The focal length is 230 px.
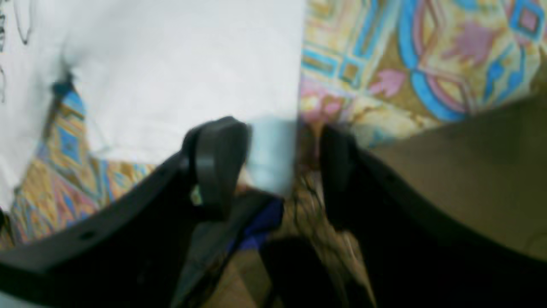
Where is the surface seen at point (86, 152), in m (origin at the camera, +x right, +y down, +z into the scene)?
(-0.168, -0.001, 0.209)

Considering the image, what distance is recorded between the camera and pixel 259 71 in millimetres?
123

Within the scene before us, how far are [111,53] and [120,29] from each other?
19mm

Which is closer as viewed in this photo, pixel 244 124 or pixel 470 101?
pixel 470 101

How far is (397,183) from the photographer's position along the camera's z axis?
0.237 ft

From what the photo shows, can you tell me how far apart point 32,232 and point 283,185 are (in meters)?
0.41

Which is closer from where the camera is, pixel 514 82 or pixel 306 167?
pixel 514 82

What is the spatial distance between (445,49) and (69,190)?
330mm

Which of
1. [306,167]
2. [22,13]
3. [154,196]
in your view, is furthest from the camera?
[22,13]

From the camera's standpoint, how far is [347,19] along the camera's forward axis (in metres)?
0.10

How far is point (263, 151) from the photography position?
0.441 ft

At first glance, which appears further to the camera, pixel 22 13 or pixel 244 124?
pixel 22 13

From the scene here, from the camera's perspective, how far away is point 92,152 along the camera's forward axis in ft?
0.67

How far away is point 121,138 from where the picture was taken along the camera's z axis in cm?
18.0

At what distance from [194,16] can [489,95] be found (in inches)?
5.59

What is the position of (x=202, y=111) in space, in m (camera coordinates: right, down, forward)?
(-0.043, -0.026, 0.143)

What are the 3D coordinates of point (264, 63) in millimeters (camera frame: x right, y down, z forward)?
(-5, -46, 120)

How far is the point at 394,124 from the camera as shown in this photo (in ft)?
0.34

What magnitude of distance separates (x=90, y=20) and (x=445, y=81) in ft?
0.70

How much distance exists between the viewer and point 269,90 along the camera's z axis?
0.404 ft

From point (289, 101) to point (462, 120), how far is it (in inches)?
2.96

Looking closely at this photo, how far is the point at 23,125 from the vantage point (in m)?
0.24

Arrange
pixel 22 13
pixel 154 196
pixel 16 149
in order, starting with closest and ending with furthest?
pixel 154 196 → pixel 22 13 → pixel 16 149
